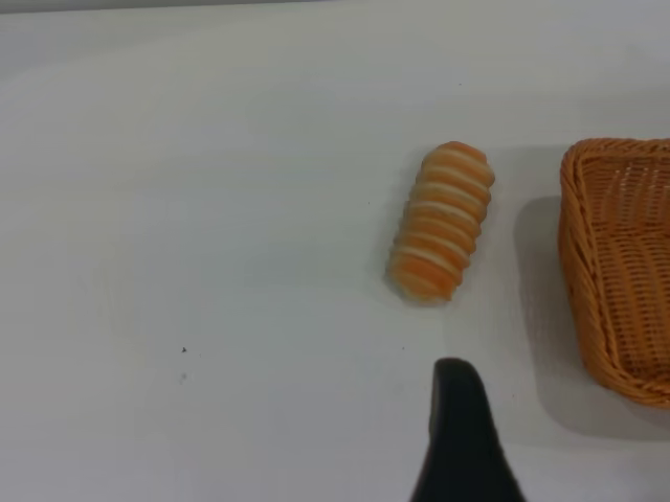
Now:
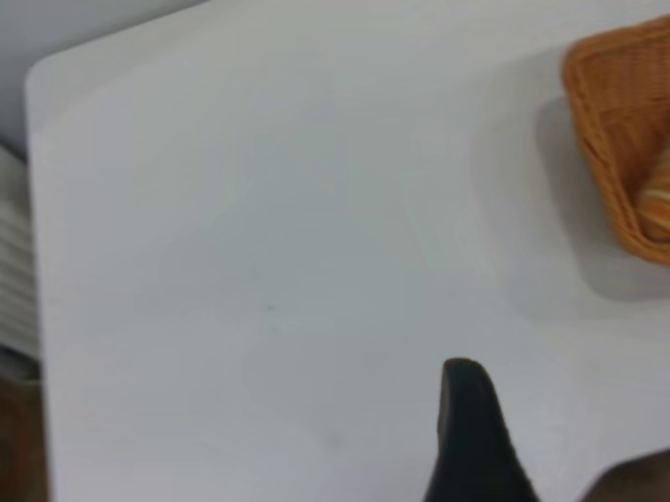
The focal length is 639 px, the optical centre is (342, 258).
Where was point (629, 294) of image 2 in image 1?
[586, 426]
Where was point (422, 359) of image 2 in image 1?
[344, 451]
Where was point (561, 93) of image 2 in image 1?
[549, 193]
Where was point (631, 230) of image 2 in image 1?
[611, 356]
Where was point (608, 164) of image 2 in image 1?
[596, 277]
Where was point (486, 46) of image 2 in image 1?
[481, 126]
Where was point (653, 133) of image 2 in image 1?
[638, 257]
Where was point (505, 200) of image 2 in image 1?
[471, 290]
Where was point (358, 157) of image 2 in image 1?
[322, 207]
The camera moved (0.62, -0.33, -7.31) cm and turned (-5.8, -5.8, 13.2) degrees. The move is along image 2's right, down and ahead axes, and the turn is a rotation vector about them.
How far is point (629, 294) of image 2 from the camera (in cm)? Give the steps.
Match in image 1: (586, 426)
Lens distortion: small
Without the rotation = (586, 426) rotated by (5.8, 5.8, -13.2) degrees = (684, 296)
Disparity in x = 684 - 629 = 55 px
Pixels from centre = 684 - 342 = 342 px
Depth = (focal length * move right - pixels from centre * move ahead) / disparity = (639 * 0.62 - 342 * (-7.31)) / 55 = (396.18 - (-2500.02)) / 55 = 2896.2 / 55 = 52.7 cm
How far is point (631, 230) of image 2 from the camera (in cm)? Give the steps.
Match in image 1: (611, 356)
Lens distortion: small
Without the rotation = (611, 356) rotated by (5.8, 5.8, -13.2) degrees = (697, 220)
Disparity in x = 697 - 631 = 66 px
Pixels from centre = 697 - 342 = 355 px
Depth = (focal length * move right - pixels from centre * move ahead) / disparity = (639 * 0.62 - 355 * (-7.31)) / 66 = (396.18 - (-2595.05)) / 66 = 2991.23 / 66 = 45.3 cm
